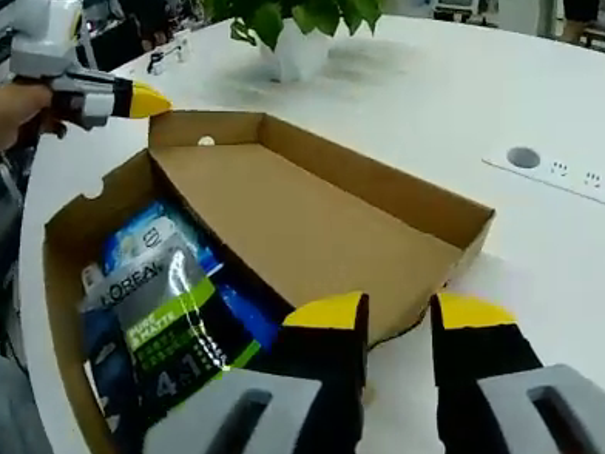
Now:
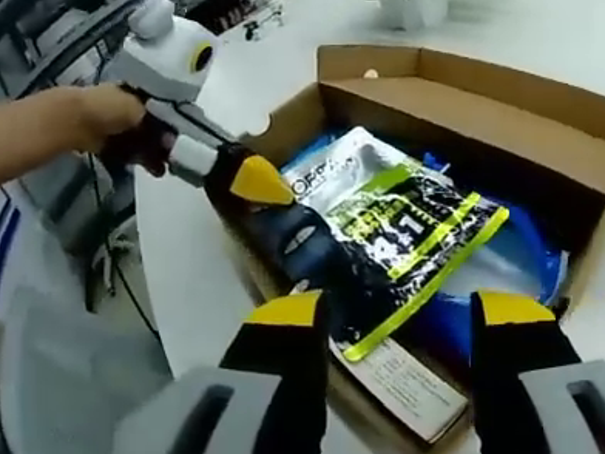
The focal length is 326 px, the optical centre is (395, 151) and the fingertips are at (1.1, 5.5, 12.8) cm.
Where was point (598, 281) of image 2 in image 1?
[385, 399]
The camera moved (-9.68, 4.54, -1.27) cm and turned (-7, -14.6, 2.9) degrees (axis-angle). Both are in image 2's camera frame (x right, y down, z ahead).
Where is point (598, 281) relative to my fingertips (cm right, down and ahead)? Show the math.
In image 1: (385, 399)
Lens distortion: too large to triangulate
Estimated depth ≈ 18.5 cm
Right of the camera ≈ 14.3 cm
Down from the camera ≈ 9.2 cm
Offset = (right, down, depth) - fingertips = (14.3, 9.2, 18.5) - (1.1, 5.5, 12.8) = (13.2, 3.7, 5.7) cm
Is that point where the fingertips would close? no
